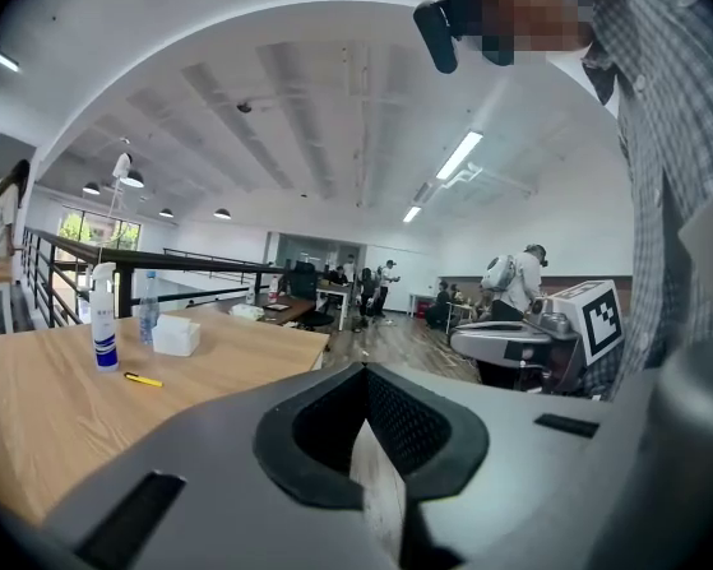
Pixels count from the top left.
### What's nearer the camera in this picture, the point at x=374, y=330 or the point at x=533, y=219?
The point at x=533, y=219

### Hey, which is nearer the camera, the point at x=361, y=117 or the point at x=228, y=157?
The point at x=361, y=117

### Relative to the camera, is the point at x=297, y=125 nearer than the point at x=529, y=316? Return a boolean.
False

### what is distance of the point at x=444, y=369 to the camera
Around 2.31 m

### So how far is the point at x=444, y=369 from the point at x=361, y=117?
Around 3.69 m

